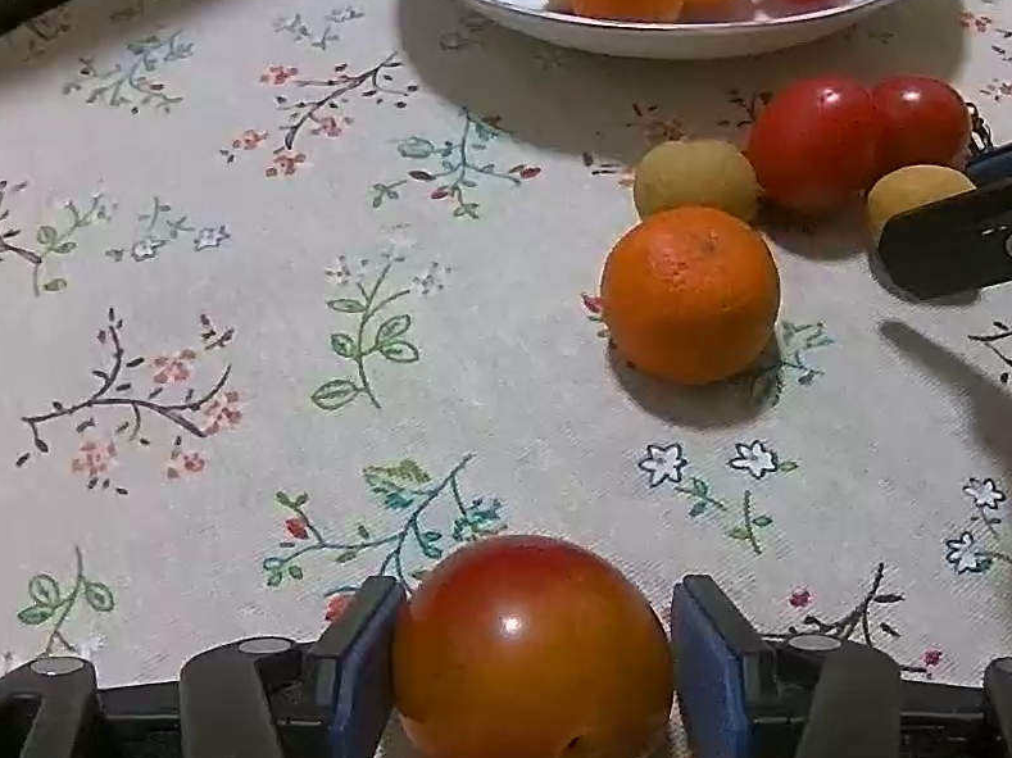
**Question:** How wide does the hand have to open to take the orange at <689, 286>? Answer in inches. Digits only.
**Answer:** 1.4

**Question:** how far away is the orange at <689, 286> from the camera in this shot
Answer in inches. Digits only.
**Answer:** 7.1

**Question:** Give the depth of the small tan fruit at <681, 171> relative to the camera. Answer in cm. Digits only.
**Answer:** 20.7

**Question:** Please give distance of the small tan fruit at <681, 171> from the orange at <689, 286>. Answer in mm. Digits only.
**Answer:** 38

